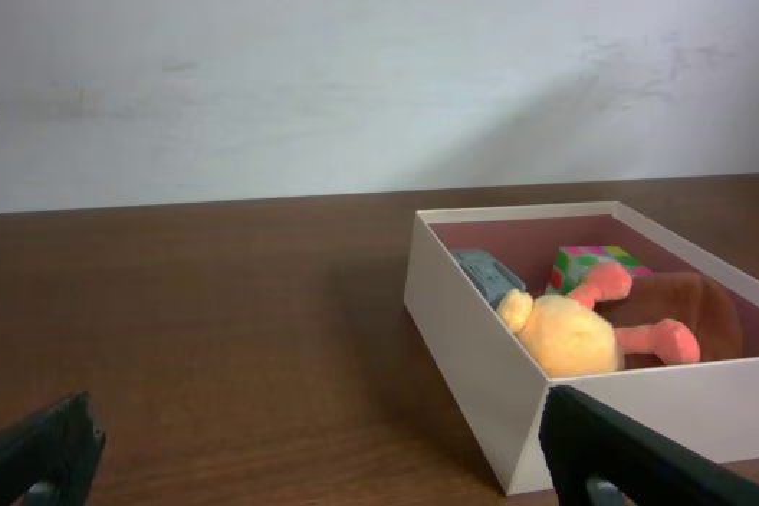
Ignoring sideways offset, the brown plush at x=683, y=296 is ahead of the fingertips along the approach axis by 18.5 cm.
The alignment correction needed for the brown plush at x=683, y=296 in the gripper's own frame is 23.3 cm right and 8.8 cm down.
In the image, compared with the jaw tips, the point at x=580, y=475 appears lower.
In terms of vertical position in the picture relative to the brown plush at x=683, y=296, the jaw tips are further down.
